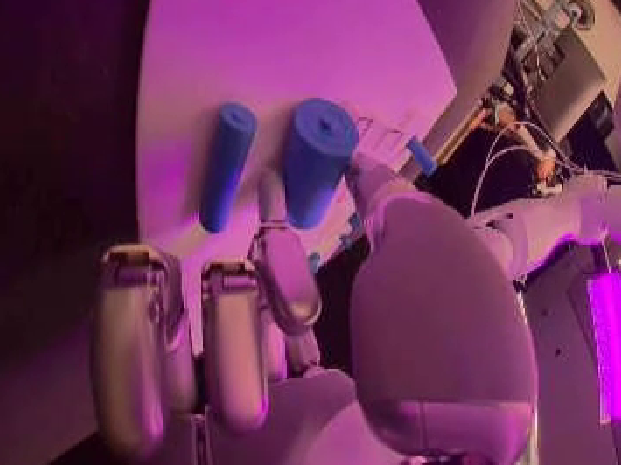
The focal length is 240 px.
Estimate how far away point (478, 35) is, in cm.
20.6
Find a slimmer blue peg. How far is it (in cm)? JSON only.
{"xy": [224, 163], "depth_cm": 8.2}
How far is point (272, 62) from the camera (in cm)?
8.0
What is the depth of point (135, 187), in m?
0.074
